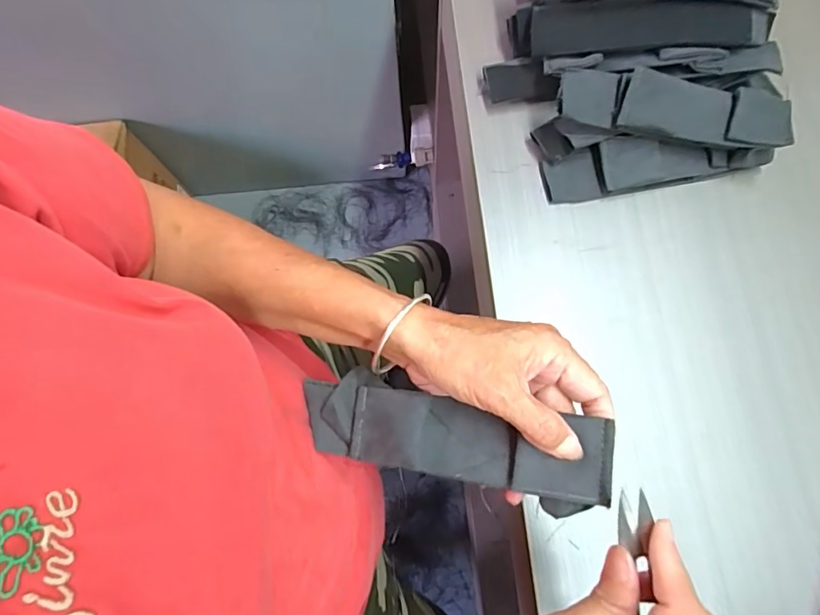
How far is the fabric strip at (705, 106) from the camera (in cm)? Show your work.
Opposite edges: (623, 99), (793, 130)
Physical size ≈ 14.7 cm
Size in pixels = √((793 − 623)² + (130 − 99)²) = 173 px
Focal length ≈ 480 px
Distance = focal length × physical size ÷ size in pixels = 480 × 14.7 ÷ 173 = 40.8 cm
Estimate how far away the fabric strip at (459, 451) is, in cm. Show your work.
Opposite edges: (306, 408), (612, 473)
Physical size ≈ 18.6 cm
Size in pixels = √((612 − 306)² + (473 − 408)²) = 313 px
Distance = focal length × physical size ÷ size in pixels = 480 × 18.6 ÷ 313 = 28.5 cm
